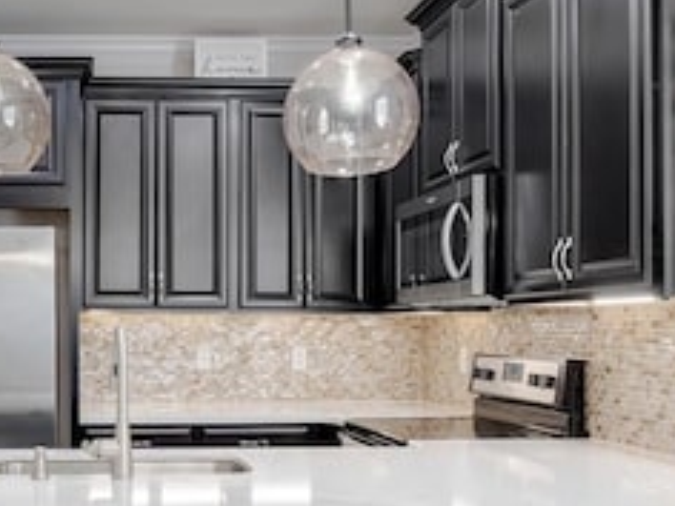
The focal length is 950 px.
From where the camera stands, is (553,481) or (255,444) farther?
(255,444)

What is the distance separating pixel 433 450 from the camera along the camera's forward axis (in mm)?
2793

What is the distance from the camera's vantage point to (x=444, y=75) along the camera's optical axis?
142 inches

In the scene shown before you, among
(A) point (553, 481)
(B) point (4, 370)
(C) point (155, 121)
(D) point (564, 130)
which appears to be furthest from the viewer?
(C) point (155, 121)

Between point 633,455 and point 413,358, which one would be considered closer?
point 633,455

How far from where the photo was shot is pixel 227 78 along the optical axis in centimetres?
434

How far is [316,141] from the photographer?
7.15 feet

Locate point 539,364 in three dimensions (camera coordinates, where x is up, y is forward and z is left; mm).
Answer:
(-397, 3494, -667)

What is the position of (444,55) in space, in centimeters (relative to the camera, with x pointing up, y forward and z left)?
(68, 359, -34)

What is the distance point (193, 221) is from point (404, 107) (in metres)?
2.18

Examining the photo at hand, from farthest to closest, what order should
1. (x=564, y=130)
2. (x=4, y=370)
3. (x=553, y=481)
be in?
(x=4, y=370)
(x=564, y=130)
(x=553, y=481)

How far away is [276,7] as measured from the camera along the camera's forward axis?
419cm

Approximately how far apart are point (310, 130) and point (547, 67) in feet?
3.19

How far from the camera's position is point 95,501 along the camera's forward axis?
182 cm

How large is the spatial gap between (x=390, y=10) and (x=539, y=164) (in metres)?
1.70

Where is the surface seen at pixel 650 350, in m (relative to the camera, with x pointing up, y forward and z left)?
(-0.29, 2.98, -0.87)

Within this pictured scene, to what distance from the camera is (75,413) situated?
3.88 meters

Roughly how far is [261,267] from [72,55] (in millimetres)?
1333

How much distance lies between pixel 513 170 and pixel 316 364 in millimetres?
1899

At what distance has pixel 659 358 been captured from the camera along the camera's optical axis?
293cm

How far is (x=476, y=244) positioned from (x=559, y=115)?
0.59 metres

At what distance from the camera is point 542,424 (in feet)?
11.3

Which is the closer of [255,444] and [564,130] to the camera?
[564,130]
